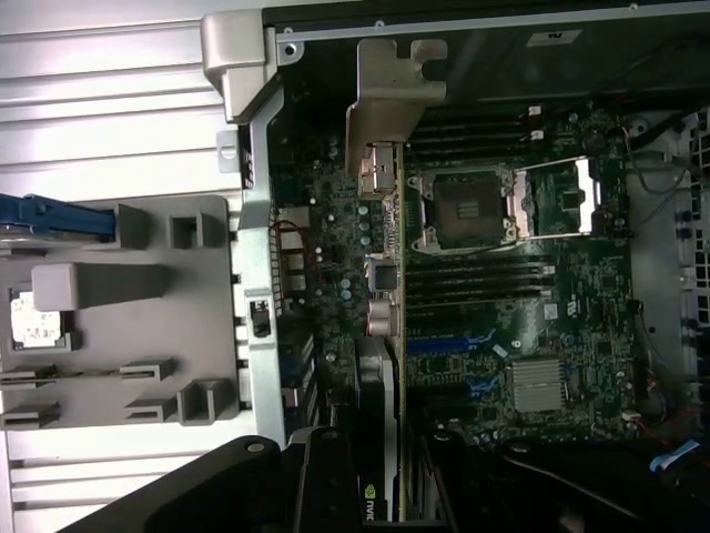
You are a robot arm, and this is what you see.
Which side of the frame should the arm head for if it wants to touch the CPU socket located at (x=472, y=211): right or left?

right

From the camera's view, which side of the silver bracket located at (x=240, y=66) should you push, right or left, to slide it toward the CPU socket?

left

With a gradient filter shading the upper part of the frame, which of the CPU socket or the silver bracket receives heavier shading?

the silver bracket

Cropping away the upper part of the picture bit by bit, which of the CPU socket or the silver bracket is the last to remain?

the CPU socket

